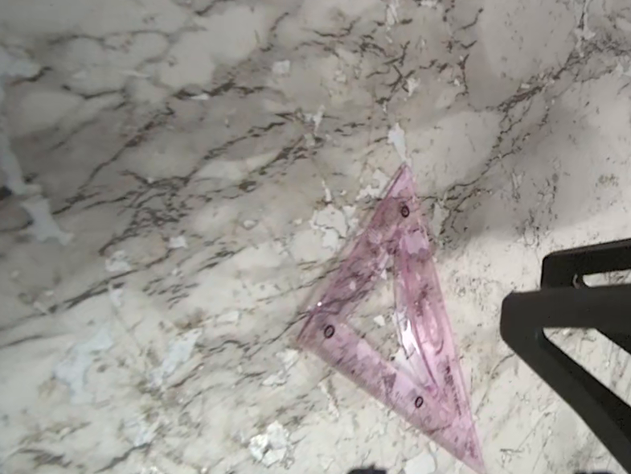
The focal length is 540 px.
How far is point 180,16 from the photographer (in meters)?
0.159

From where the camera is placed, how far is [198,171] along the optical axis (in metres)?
0.166

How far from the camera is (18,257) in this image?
5.91 inches

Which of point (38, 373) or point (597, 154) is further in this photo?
point (597, 154)

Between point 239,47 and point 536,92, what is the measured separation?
0.451 feet

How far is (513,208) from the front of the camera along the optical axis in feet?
0.755

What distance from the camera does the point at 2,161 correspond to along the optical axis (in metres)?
0.146

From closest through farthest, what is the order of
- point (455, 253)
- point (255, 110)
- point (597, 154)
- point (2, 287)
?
1. point (2, 287)
2. point (255, 110)
3. point (455, 253)
4. point (597, 154)

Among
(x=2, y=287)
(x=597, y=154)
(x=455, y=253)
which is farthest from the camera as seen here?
(x=597, y=154)

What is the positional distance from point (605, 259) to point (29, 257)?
0.519 feet

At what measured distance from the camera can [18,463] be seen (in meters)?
0.156

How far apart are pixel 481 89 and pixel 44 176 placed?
0.490ft

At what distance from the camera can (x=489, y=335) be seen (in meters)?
0.231

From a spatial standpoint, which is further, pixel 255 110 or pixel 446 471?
pixel 446 471

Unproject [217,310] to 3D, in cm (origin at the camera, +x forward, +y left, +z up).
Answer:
(17.3, 2.5, -1.9)

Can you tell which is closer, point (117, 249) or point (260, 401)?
point (117, 249)

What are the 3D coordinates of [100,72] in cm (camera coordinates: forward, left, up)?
(15.2, 5.0, 3.9)

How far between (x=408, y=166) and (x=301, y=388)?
8.0 cm

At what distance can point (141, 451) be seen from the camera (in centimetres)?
16.8

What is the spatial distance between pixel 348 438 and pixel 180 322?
0.072 meters

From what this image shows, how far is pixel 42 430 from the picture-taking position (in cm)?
15.7

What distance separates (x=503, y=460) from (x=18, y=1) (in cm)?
23.3

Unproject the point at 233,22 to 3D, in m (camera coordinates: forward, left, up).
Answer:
(0.165, 0.022, 0.058)
